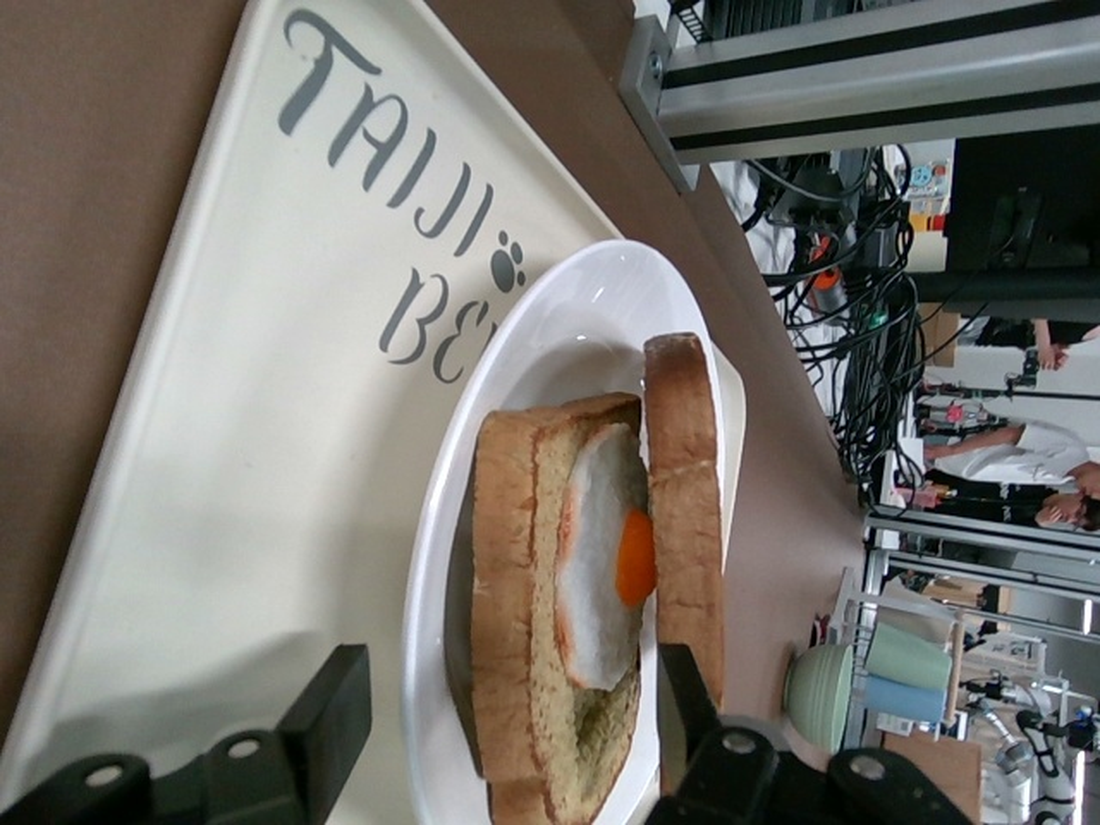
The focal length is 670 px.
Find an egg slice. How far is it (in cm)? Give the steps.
Location: (605, 554)
Opposite edges: (600, 690), (610, 425)
Size in pixels = √((610 − 600)² + (690 − 425)²) = 265 px
Actual size ≈ 8.3 cm
Depth = focal length × actual size ÷ size in pixels = 670 × 8.3 ÷ 265 = 21.0 cm
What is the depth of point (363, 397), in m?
0.169
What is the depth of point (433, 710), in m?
0.161
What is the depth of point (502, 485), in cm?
16.8
